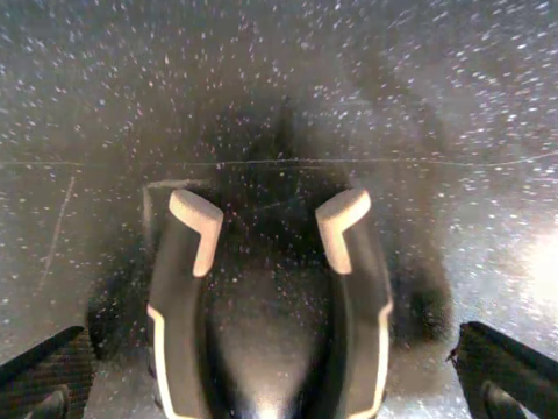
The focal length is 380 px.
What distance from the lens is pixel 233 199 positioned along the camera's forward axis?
94 mm

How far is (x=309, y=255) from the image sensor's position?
0.323 ft

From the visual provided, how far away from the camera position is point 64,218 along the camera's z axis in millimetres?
92

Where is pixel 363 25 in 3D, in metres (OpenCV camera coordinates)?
(0.020, -0.044, 0.090)

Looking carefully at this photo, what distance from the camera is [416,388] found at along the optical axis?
108 mm

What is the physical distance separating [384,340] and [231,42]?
78 mm

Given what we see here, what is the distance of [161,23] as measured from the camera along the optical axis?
8.6 centimetres

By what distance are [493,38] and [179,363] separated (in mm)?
108

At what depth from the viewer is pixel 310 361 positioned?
104mm

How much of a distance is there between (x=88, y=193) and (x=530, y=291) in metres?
0.120

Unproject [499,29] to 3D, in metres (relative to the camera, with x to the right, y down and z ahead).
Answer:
(0.054, -0.044, 0.093)

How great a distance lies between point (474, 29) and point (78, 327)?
12.3 cm

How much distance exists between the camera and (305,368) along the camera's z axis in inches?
4.08

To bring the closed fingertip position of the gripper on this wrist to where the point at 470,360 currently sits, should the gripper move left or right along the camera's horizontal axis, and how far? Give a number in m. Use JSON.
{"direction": "right", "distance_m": 0.048}

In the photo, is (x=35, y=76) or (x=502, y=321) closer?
(x=35, y=76)

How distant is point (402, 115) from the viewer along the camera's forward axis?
9.5 cm

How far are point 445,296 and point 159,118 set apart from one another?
0.088 metres

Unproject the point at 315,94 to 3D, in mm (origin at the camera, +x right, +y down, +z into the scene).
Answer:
(9, -28, 92)

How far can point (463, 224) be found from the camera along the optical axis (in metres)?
0.101

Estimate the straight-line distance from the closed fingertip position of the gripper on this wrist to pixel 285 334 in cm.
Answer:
0.7

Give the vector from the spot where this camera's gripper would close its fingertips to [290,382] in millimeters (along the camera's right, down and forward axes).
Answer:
(6, 12, 8)

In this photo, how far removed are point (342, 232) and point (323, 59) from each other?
0.137 ft
